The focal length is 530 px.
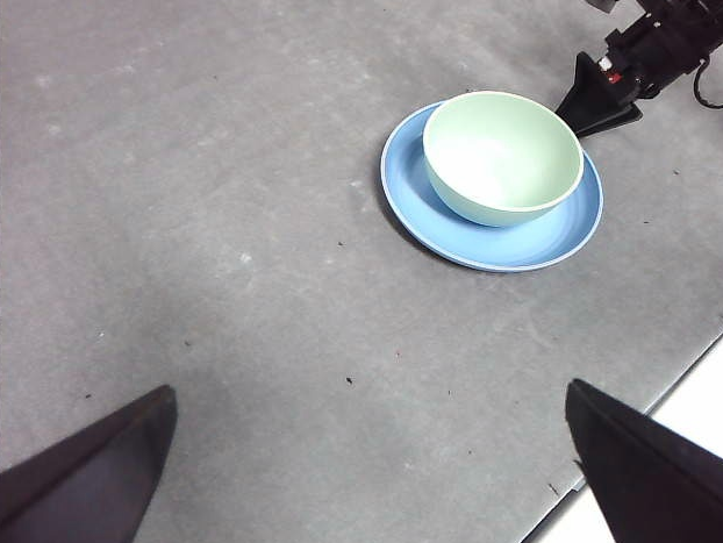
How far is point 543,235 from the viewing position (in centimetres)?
46.5

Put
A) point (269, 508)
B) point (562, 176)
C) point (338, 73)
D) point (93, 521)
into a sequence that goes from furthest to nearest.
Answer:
point (338, 73), point (562, 176), point (269, 508), point (93, 521)

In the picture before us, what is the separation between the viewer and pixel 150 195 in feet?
1.533

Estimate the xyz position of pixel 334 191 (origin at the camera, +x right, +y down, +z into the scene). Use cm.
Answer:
(-2.5, -7.4, 48.4)

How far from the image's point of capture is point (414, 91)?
1.843 feet

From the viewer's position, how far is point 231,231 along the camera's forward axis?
45.4 cm

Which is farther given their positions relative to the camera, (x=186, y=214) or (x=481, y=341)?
(x=186, y=214)

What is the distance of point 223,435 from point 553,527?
0.230m

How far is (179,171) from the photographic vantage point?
1.586 feet

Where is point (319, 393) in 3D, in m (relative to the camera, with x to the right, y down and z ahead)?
(-0.031, 0.089, 0.385)

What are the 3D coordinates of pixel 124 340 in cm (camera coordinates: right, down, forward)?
(-17.5, 5.1, 39.8)

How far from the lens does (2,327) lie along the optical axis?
39.7 centimetres

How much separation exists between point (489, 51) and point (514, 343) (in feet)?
1.193

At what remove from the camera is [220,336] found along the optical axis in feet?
1.325

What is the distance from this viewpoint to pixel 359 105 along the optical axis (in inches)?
21.47

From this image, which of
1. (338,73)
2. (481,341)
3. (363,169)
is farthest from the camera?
(338,73)

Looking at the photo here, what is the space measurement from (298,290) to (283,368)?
0.219 ft

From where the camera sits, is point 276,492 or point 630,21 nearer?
point 276,492

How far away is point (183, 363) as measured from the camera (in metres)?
0.391

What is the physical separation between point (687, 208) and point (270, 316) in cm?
40.4

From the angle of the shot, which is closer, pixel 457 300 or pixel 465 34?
pixel 457 300

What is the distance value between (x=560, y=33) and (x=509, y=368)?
17.45 inches

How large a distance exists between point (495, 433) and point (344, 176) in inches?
10.29
